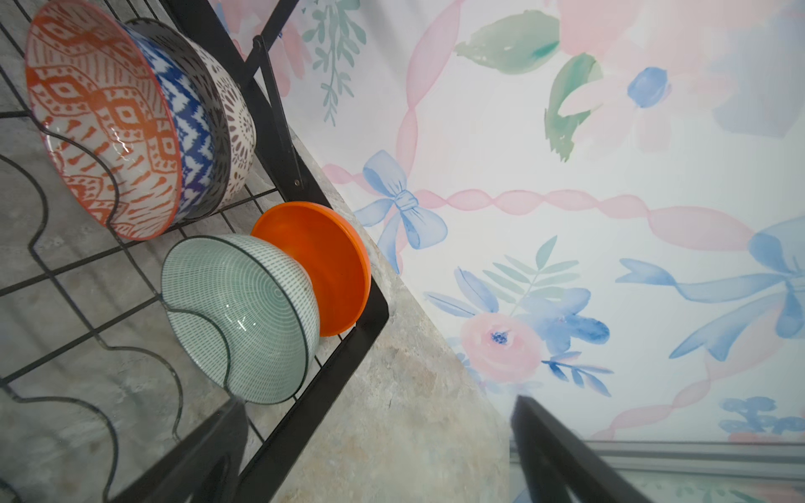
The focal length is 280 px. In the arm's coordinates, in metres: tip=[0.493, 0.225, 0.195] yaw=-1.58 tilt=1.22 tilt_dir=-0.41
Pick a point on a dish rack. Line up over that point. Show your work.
Dish rack: at (79, 280)
Spot straight below the gripper: (191, 432)
Gap right in the picture ≈ -0.092 m
Gap up in the picture ≈ 0.076 m
Picture right, in the arm's axes = (cos(yaw), sin(yaw)) = (cos(-1.58), sin(-1.58)) = (-0.009, -1.000)
Picture up, in the arm's axes = (-sin(yaw), cos(yaw)) = (1.000, -0.009)
Move = gap right · picture right + gap up · picture up = -0.092 · (-0.009, -1.000) + 0.076 · (1.000, -0.009) = (0.077, 0.091) m
Target = tip + move = (0.493, 0.225) + (0.077, 0.091) = (0.570, 0.316) m
Distance to move = √(0.077² + 0.091²) = 0.119 m
Lined up already (within 0.02 m)? 0.119 ≥ 0.02, so no
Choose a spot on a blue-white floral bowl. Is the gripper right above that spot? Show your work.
Blue-white floral bowl: at (188, 114)
Spot straight below the gripper: (191, 432)
Gap right in the picture ≈ -0.081 m
Gap up in the picture ≈ 0.131 m
Picture right, in the arm's axes = (cos(yaw), sin(yaw)) = (cos(-1.58), sin(-1.58)) = (-0.009, -1.000)
Picture up, in the arm's axes = (-sin(yaw), cos(yaw)) = (1.000, -0.009)
Move = gap right · picture right + gap up · picture up = -0.081 · (-0.009, -1.000) + 0.131 · (1.000, -0.009) = (0.132, 0.080) m
Target = tip + move = (0.493, 0.225) + (0.132, 0.080) = (0.625, 0.305) m
Distance to move = √(0.132² + 0.080²) = 0.154 m
Lined up (within 0.02 m)? 0.154 ≥ 0.02, so no
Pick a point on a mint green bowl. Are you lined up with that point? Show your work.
Mint green bowl: at (233, 280)
Spot straight below the gripper: (191, 432)
Gap right in the picture ≈ -0.022 m (measured parallel to the ground, though from here the point appears right of the landing spot)
Gap up in the picture ≈ 0.079 m
Picture right, in the arm's axes = (cos(yaw), sin(yaw)) = (cos(-1.58), sin(-1.58)) = (-0.009, -1.000)
Picture up, in the arm's axes = (-sin(yaw), cos(yaw)) = (1.000, -0.009)
Move = gap right · picture right + gap up · picture up = -0.022 · (-0.009, -1.000) + 0.079 · (1.000, -0.009) = (0.079, 0.021) m
Target = tip + move = (0.493, 0.225) + (0.079, 0.021) = (0.572, 0.246) m
Distance to move = √(0.079² + 0.021²) = 0.082 m
Lined up (within 0.02 m)? 0.082 ≥ 0.02, so no
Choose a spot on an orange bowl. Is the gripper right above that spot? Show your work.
Orange bowl: at (303, 227)
Spot straight below the gripper: (191, 432)
Gap right in the picture ≈ 0.013 m
Gap up in the picture ≈ 0.130 m
Picture right, in the arm's axes = (cos(yaw), sin(yaw)) = (cos(-1.58), sin(-1.58)) = (-0.009, -1.000)
Picture up, in the arm's axes = (-sin(yaw), cos(yaw)) = (1.000, -0.009)
Move = gap right · picture right + gap up · picture up = 0.013 · (-0.009, -1.000) + 0.130 · (1.000, -0.009) = (0.130, -0.014) m
Target = tip + move = (0.493, 0.225) + (0.130, -0.014) = (0.623, 0.211) m
Distance to move = √(0.130² + (-0.014)²) = 0.131 m
Lined up (within 0.02 m)? 0.131 ≥ 0.02, so no
